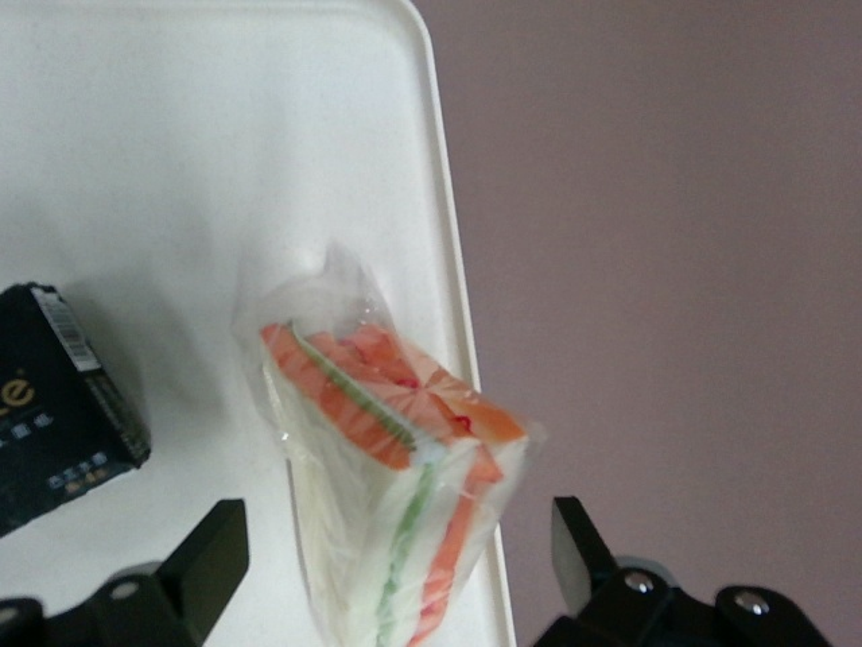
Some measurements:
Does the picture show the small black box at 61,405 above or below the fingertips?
above

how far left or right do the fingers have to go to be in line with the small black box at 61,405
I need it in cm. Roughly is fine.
12 cm to the left

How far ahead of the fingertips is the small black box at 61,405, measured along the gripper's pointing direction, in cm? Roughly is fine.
approximately 2 cm

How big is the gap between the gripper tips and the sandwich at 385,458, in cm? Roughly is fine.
approximately 3 cm

